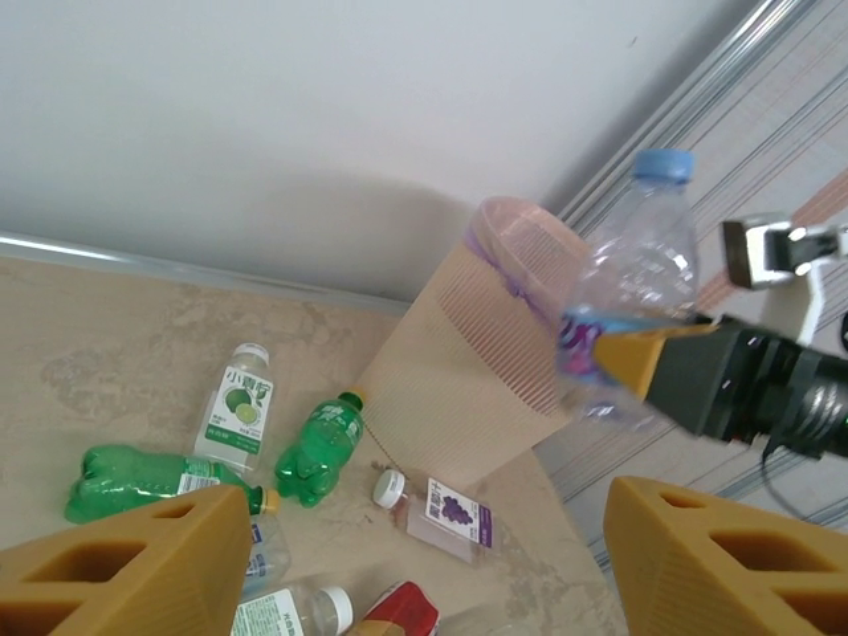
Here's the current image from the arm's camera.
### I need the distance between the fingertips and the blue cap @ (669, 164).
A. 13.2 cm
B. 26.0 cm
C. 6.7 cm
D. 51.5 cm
B.

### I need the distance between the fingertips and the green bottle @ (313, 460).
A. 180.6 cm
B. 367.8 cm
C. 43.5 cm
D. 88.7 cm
C.

